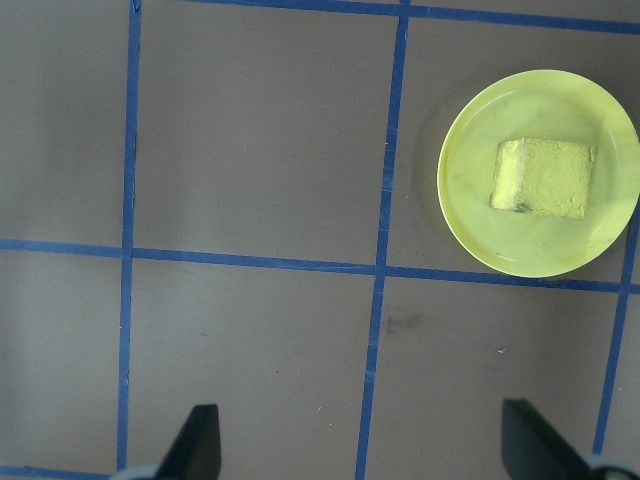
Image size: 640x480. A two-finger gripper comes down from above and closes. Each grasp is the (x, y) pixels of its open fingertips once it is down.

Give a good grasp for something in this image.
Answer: [[525, 224], [537, 129]]

